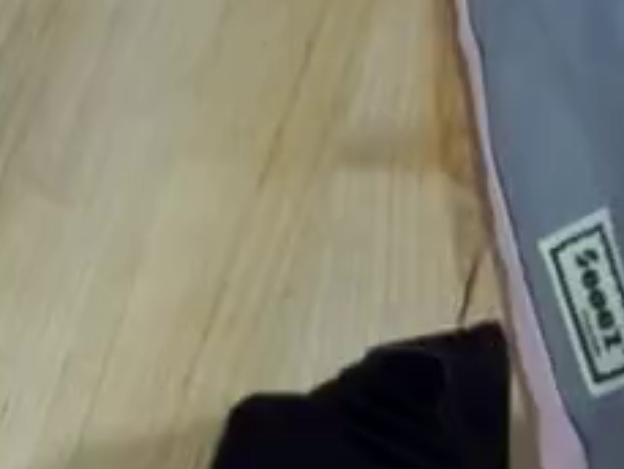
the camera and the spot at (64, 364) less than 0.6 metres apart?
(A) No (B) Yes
B
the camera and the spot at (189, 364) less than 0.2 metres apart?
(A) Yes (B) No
B
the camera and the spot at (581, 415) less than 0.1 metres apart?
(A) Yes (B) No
B
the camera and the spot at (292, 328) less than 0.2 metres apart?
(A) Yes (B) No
B
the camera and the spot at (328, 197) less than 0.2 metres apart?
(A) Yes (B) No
B
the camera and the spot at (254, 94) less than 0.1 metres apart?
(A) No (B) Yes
A
